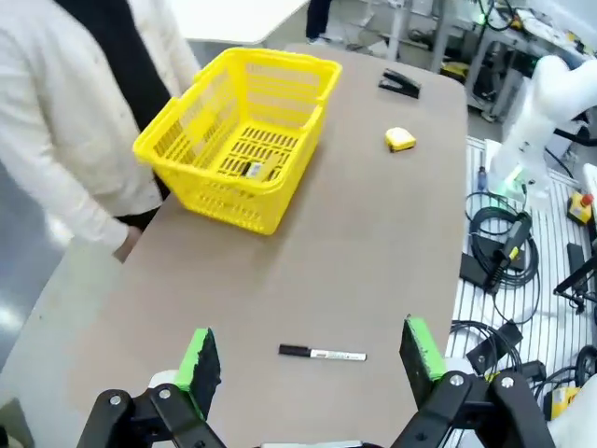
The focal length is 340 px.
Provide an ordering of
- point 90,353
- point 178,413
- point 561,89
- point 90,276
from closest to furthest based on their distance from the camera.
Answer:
point 178,413
point 90,353
point 561,89
point 90,276

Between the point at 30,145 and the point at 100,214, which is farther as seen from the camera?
the point at 100,214

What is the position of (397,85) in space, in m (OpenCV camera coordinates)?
(0.280, -0.395, 0.857)

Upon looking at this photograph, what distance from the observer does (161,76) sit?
62.4cm

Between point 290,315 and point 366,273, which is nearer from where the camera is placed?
point 290,315

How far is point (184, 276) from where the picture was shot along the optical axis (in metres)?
0.574

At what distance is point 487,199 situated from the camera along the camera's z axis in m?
0.857

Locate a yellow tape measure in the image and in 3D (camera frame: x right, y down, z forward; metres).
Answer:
(400, 138), at (0.238, -0.204, 0.736)

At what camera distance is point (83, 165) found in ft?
1.843

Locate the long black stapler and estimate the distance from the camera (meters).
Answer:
(398, 85), 0.856 meters

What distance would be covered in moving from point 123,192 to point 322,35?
274.8cm

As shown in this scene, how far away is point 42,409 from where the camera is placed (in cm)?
111.1

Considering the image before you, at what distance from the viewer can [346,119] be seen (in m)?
0.799

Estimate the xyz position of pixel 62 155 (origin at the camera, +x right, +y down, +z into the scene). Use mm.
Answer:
(-449, -138, 528)

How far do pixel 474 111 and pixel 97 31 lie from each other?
2.598m

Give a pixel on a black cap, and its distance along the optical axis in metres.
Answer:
[296, 351], 0.498 metres

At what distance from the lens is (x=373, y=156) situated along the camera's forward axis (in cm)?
73.2

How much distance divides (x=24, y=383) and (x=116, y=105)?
1596 millimetres

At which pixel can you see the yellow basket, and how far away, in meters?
(243, 121), 0.768 meters

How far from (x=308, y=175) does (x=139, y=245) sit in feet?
1.219

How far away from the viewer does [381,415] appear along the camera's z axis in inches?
17.66
